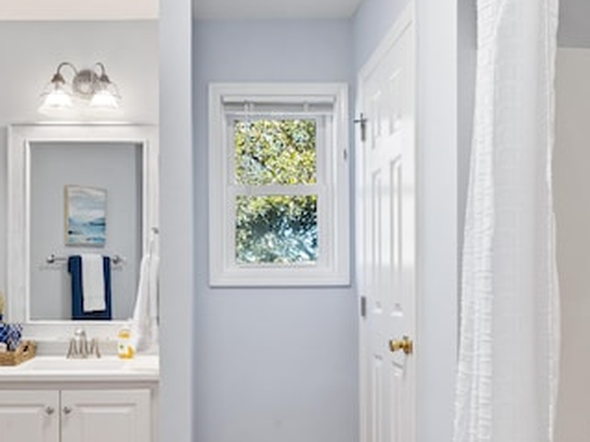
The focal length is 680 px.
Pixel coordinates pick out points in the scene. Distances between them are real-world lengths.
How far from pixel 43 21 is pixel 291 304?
1910mm

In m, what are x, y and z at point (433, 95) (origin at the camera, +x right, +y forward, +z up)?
(0.44, 2.32, 0.40)

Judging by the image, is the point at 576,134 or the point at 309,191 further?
the point at 309,191

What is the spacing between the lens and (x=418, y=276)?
8.02ft

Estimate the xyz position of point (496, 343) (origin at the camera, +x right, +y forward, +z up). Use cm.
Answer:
(40, 140, -25)

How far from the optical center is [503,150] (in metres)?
1.45

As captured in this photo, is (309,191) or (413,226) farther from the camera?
(309,191)

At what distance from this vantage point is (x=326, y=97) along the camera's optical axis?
11.8ft

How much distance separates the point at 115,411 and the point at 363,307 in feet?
4.21

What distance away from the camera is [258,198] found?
3585 millimetres

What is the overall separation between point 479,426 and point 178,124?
5.73 feet

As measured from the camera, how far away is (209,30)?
3.55 meters

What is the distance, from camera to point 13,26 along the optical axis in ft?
11.2

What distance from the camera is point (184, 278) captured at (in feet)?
8.81

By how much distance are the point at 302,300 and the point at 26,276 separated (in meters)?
1.40

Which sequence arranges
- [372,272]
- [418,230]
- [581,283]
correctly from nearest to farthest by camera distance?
[581,283], [418,230], [372,272]

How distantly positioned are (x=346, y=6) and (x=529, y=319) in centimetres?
243

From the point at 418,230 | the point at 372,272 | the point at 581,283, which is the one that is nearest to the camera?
the point at 581,283

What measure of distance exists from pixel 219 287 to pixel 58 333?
843 millimetres

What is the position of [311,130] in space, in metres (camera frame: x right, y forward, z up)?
(0.08, 3.65, 0.47)

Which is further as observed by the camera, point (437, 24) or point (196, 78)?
point (196, 78)

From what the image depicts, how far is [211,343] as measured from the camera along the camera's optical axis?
3.40 m

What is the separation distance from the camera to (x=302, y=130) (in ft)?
12.0
